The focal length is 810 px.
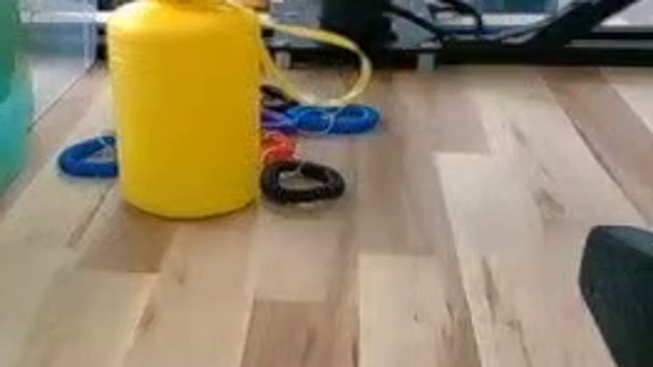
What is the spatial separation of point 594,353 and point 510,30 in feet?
1.50

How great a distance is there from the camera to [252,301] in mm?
424

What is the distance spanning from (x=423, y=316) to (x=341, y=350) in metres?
0.05

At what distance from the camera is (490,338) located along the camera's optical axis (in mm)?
411

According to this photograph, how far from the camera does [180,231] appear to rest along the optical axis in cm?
48.1

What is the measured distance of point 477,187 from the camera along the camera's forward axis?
1.831 feet

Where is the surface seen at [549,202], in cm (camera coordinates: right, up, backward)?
(13.6, -1.0, -54.2)

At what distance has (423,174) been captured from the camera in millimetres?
569

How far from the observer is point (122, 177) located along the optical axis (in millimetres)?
501

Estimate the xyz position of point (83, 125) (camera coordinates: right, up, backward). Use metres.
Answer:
(-0.195, 0.047, -0.622)

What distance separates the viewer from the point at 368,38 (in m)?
0.75

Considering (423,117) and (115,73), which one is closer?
(115,73)

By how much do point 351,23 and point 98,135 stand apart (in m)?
0.26

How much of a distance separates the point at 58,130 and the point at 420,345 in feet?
1.15

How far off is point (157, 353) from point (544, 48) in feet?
1.77

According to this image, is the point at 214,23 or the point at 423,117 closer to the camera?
the point at 214,23

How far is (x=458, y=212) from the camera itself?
524mm

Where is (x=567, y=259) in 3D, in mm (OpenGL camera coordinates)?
(129, -41, -480)

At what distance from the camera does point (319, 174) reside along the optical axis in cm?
54.4

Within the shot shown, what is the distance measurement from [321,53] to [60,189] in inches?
12.93
